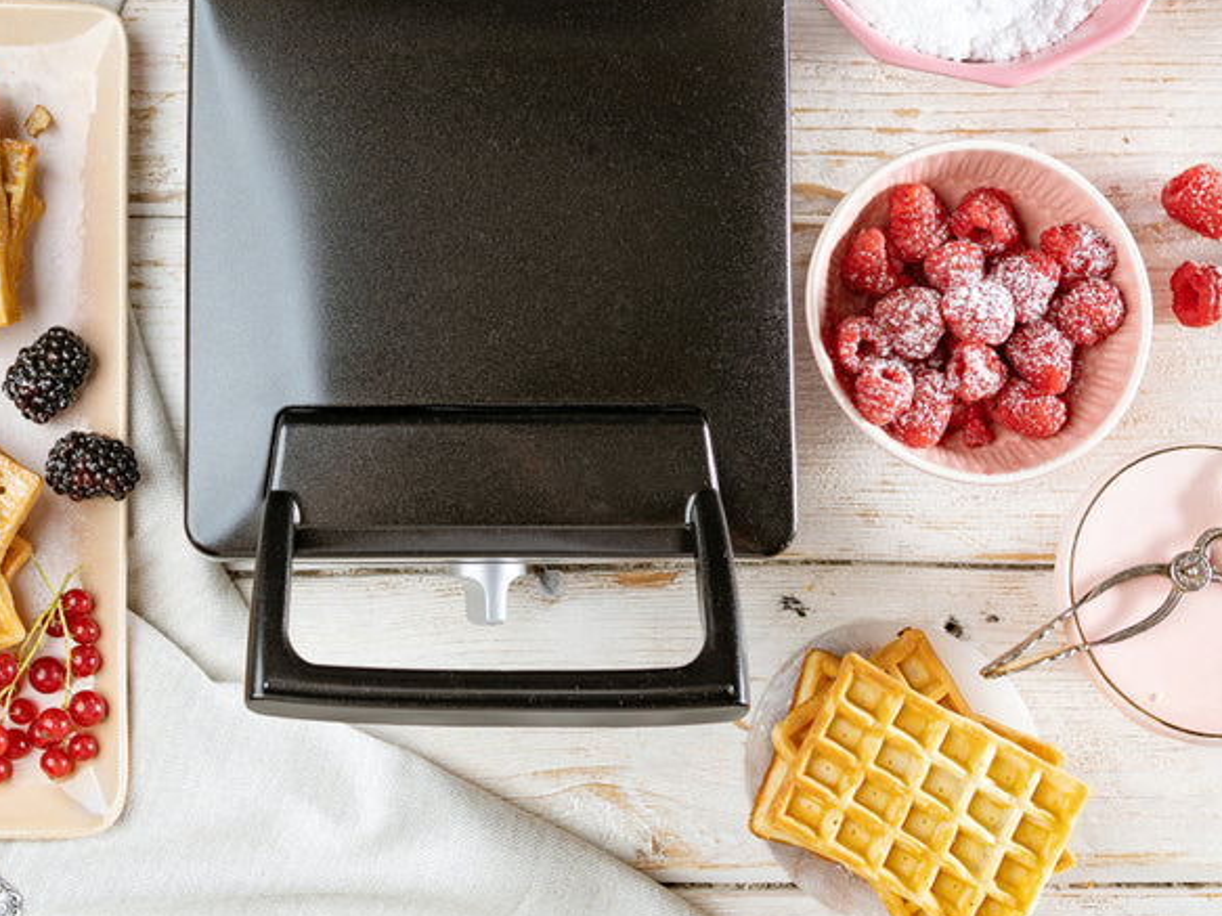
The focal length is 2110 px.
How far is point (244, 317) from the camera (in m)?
0.727
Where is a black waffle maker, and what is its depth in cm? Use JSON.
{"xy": [489, 273], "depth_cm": 72.8}
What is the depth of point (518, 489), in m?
0.711
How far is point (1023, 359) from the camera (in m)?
0.771
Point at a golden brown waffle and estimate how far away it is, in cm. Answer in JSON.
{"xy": [925, 805], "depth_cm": 75.7}
